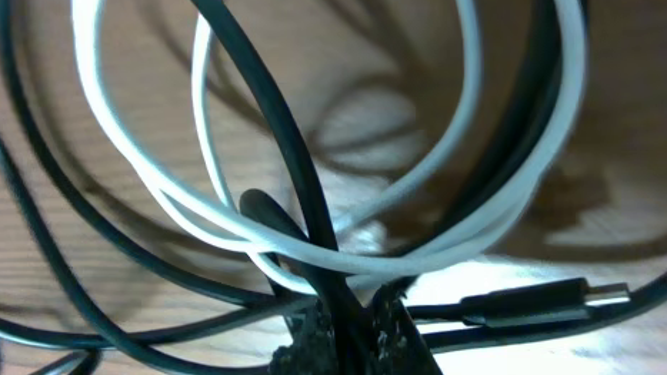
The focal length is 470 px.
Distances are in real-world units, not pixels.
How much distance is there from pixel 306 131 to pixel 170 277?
6.4 centimetres

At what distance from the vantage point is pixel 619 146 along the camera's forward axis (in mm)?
98

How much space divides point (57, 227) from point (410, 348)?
13.7 cm

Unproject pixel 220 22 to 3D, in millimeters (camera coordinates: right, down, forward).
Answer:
(-24, -36, 100)

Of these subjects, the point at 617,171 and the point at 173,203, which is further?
the point at 173,203

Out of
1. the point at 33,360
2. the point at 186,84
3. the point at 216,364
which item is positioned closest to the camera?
the point at 186,84

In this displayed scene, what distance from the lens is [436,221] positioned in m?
0.11

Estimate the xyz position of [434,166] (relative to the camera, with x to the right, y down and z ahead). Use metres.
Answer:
(0.025, -0.005, 0.111)

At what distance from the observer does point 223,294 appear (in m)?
0.14

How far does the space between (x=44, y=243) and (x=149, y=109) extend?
0.07 metres

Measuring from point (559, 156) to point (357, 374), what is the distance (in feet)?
0.21

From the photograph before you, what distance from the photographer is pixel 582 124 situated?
99mm

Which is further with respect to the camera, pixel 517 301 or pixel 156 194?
pixel 156 194

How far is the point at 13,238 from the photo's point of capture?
16.6 centimetres

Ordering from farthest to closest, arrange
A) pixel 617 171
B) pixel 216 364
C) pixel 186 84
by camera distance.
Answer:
pixel 216 364 > pixel 186 84 > pixel 617 171

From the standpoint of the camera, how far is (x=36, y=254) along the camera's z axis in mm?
164

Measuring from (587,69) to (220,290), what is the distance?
111 millimetres

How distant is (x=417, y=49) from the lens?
0.10m

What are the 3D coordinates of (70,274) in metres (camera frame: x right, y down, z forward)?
(-0.090, 0.030, 0.160)

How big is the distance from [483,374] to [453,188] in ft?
0.17

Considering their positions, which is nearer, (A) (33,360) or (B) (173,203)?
(B) (173,203)

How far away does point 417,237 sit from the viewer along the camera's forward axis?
11.8cm

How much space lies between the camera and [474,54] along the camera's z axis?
10.2 cm
